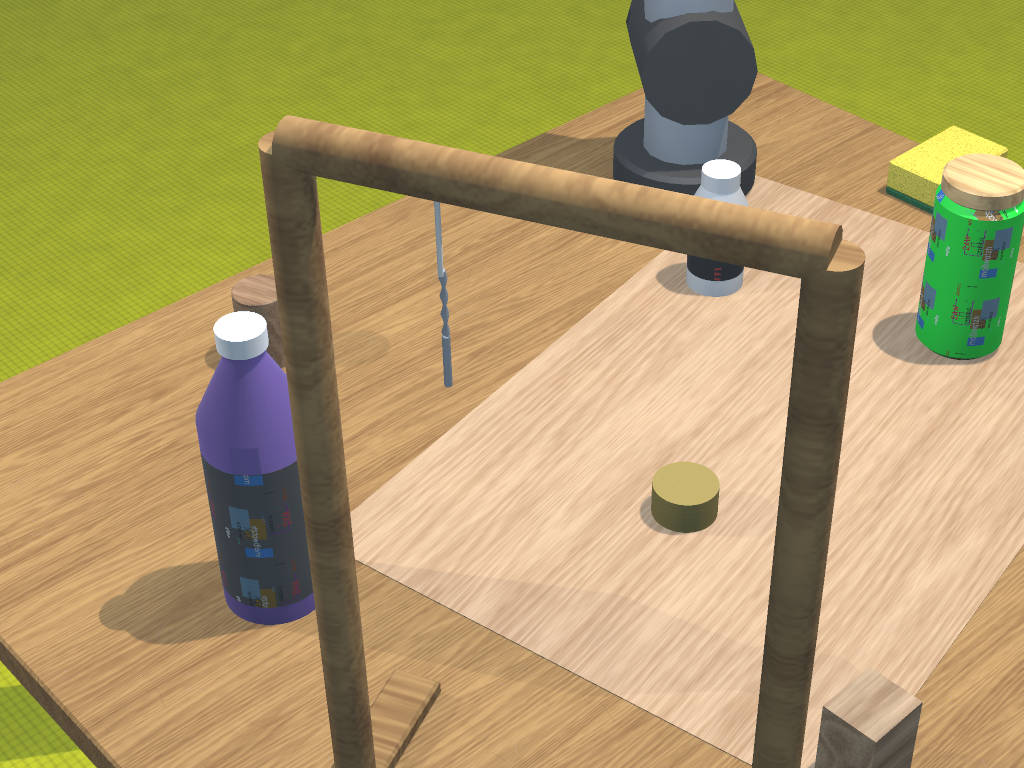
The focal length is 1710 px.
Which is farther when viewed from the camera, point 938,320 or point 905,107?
point 905,107

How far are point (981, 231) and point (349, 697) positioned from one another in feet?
1.901

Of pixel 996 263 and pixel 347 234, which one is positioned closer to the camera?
pixel 996 263

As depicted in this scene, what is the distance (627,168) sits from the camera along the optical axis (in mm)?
1452

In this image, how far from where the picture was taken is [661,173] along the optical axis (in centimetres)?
143.6

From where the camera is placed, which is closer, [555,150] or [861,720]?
[861,720]

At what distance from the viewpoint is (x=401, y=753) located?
3.223 ft

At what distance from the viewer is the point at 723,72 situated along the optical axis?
54.33 inches

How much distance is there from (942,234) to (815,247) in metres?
0.624

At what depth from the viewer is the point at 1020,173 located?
1.209 meters

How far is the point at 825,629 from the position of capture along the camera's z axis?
41.69 inches

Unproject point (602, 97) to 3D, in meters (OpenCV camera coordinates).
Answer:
(0.186, -0.588, 3.502)

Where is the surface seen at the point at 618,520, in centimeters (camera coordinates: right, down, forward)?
(7.1, 9.1, 114.3)

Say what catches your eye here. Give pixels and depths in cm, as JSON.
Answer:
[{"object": "jar", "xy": [971, 256], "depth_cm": 121.7}]

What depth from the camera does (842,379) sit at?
0.667 metres

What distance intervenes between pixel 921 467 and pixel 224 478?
486 mm

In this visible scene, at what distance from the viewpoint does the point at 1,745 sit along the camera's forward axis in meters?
2.155

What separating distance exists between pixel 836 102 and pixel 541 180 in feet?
9.553
